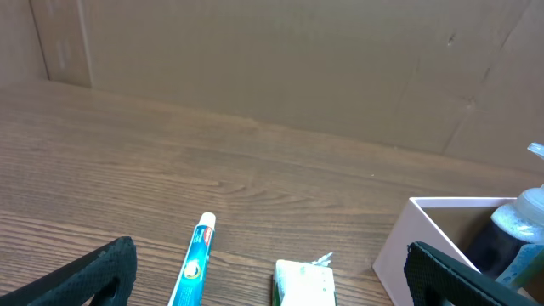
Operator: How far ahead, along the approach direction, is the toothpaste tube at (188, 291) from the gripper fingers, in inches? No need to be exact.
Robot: The toothpaste tube at (188, 291) is 4 inches ahead.
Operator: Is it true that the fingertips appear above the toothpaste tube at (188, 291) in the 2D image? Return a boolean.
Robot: True.
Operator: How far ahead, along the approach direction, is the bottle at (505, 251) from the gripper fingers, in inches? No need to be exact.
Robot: The bottle at (505, 251) is 5 inches ahead.
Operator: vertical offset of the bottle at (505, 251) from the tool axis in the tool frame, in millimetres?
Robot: It's 135 millimetres down in the gripper's frame.
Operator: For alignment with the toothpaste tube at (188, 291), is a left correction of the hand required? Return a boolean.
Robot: True
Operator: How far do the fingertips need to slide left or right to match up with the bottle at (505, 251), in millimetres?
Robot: About 233 millimetres to the right.
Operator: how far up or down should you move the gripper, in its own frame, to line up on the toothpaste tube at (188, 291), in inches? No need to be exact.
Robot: Move 5 inches down.
